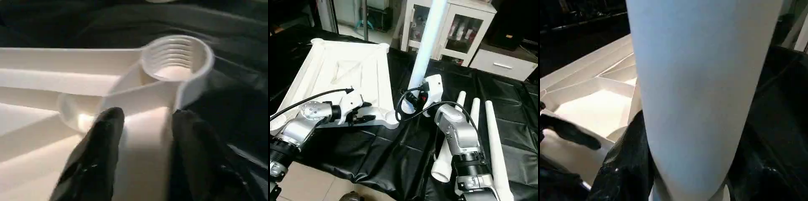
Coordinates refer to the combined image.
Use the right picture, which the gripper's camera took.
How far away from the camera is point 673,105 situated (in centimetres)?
5.4

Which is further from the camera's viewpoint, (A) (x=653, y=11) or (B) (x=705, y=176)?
(B) (x=705, y=176)

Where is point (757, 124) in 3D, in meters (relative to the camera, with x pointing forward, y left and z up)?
(0.291, -0.145, -0.040)

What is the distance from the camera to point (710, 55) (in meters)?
0.045

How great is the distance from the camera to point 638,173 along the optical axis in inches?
2.37

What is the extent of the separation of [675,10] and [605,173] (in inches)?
2.10

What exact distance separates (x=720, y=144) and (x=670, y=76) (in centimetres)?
3.2

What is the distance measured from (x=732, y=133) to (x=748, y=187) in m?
0.024

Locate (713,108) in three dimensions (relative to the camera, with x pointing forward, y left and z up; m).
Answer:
(0.053, -0.012, -0.002)

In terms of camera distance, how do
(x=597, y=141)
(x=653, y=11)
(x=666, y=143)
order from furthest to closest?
(x=597, y=141)
(x=666, y=143)
(x=653, y=11)

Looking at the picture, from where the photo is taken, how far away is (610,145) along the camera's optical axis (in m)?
0.236

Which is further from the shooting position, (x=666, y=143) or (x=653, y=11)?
(x=666, y=143)

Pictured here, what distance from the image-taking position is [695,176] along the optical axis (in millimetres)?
69

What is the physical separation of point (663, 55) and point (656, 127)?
2.7 cm

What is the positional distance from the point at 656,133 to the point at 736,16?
46 millimetres

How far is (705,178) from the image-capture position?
7.0 cm

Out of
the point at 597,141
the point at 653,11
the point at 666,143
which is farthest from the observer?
the point at 597,141

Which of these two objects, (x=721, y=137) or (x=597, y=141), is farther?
(x=597, y=141)

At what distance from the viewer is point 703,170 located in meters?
0.067

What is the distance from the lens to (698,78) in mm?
48

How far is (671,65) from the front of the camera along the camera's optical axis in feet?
0.156

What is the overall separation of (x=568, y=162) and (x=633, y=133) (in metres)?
0.243

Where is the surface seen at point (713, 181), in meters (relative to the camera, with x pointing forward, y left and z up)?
(0.073, -0.018, -0.036)
